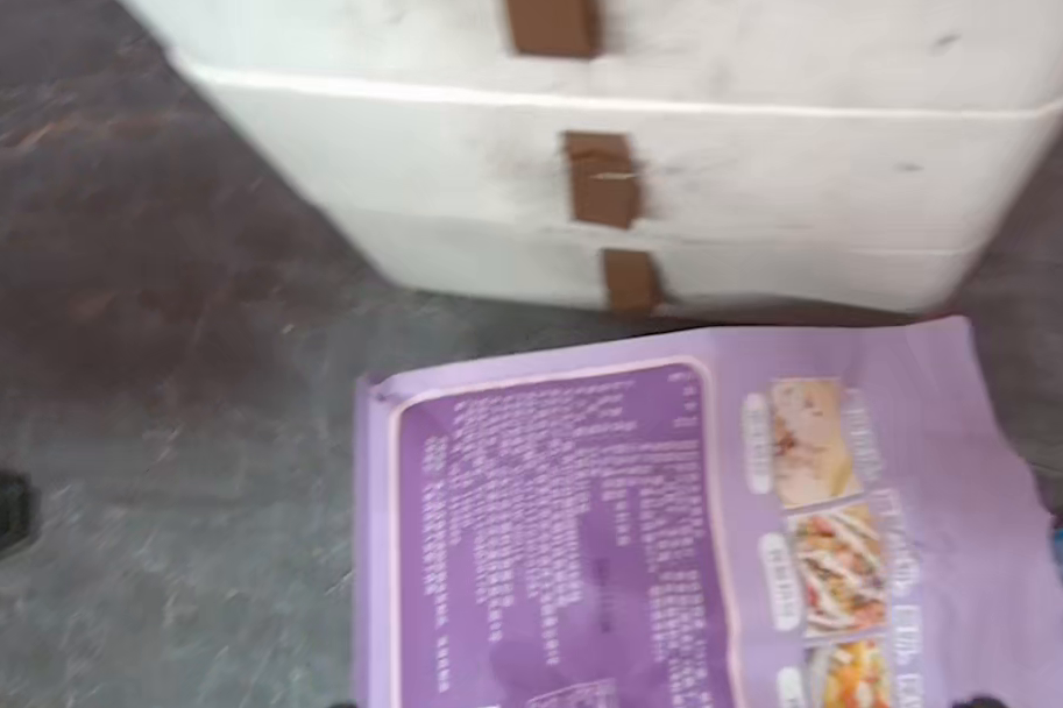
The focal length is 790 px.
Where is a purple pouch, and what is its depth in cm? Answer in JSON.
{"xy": [706, 552], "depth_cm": 26.0}
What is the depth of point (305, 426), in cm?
35.5
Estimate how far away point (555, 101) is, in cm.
22.0
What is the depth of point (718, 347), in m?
0.281
